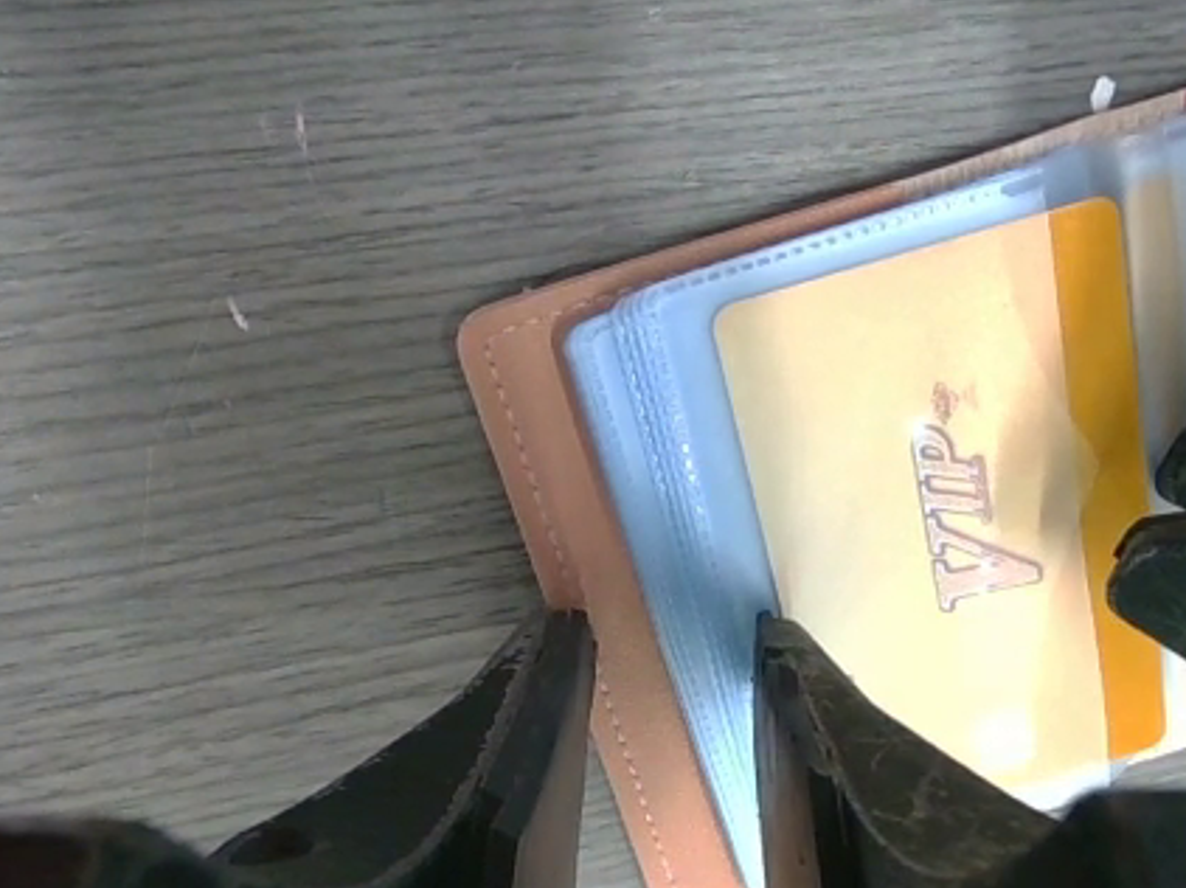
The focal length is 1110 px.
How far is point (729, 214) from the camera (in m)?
0.139
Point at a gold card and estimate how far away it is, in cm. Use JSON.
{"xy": [934, 400], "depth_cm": 14.5}
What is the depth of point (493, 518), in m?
0.146
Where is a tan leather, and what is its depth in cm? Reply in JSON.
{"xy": [510, 338], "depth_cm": 13.4}
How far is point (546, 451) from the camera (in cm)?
13.9
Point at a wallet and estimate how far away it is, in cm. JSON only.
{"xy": [1178, 133], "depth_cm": 14.6}
